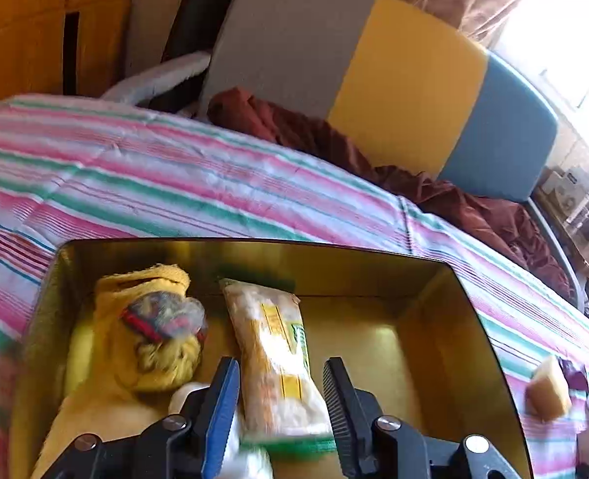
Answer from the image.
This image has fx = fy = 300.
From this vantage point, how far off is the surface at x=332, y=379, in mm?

94 mm

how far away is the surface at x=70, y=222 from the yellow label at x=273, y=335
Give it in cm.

19.4 cm

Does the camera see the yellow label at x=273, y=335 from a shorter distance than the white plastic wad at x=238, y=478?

no

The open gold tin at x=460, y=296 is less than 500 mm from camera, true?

yes

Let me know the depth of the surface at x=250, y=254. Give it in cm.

18.0 cm

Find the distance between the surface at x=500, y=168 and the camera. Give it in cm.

79.7 cm

